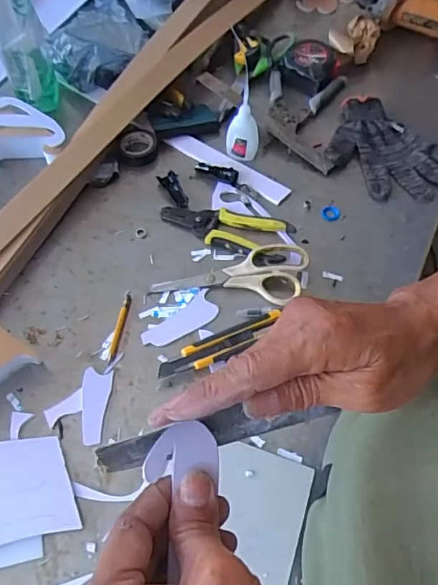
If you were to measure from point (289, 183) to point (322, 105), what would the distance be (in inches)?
6.45

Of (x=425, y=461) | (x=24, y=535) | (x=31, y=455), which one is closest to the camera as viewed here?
(x=425, y=461)

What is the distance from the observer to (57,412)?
0.501 meters

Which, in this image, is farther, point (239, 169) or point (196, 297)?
point (239, 169)

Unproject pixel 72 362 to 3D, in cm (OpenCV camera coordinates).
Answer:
(-16.5, 7.8, 53.4)

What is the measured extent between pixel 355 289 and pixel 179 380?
0.239m

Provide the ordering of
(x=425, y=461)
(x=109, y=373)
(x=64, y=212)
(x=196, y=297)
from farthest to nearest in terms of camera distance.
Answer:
(x=64, y=212) > (x=196, y=297) > (x=109, y=373) > (x=425, y=461)

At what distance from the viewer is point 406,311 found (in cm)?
27.8

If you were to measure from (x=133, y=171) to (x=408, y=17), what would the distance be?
0.546 m

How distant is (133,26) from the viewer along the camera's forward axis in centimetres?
81.2

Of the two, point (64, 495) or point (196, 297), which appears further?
point (196, 297)

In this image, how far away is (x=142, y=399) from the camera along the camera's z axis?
512mm

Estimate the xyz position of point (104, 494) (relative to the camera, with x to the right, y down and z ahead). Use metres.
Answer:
(-0.111, 0.196, 0.460)

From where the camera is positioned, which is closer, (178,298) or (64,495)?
(64,495)

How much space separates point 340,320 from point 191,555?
0.130 metres

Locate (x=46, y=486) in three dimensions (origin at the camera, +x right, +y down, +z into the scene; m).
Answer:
(-0.167, 0.188, 0.459)

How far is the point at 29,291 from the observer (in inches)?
22.90

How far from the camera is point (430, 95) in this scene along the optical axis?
0.788 meters

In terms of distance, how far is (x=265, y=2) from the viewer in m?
0.894

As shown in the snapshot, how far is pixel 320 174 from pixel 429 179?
0.149 meters

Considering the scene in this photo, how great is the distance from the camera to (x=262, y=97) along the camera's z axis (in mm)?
761

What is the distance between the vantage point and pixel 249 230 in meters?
0.632

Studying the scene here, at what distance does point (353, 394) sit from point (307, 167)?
508 millimetres
